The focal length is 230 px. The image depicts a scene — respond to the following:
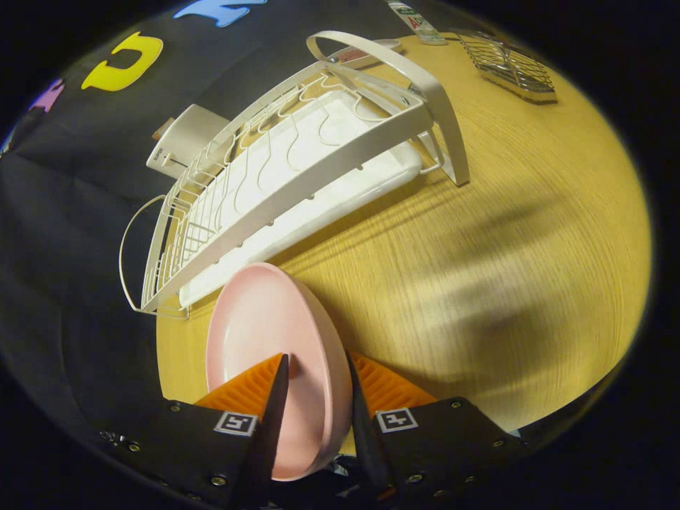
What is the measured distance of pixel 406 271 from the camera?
0.140m

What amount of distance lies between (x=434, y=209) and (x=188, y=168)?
1.334ft

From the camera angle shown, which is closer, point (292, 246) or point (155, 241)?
point (292, 246)

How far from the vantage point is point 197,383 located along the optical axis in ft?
0.701

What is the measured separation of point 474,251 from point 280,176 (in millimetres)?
238

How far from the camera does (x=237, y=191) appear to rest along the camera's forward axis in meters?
0.305

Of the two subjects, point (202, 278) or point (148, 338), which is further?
point (148, 338)

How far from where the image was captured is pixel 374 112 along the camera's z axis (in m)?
0.215

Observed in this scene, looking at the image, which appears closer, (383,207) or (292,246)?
(383,207)

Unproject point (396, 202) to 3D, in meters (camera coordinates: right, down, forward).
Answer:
(0.042, -0.045, 0.166)

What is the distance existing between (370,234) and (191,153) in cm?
40.7

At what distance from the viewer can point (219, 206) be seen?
33.1 centimetres

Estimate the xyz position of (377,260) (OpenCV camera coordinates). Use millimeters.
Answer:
(25, 4, 156)

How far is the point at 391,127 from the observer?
9.6 cm

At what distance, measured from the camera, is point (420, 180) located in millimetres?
161

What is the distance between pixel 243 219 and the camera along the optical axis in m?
0.133

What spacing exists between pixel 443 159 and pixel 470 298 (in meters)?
0.101

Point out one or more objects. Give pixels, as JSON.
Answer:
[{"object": "white dish rack", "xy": [295, 170]}]
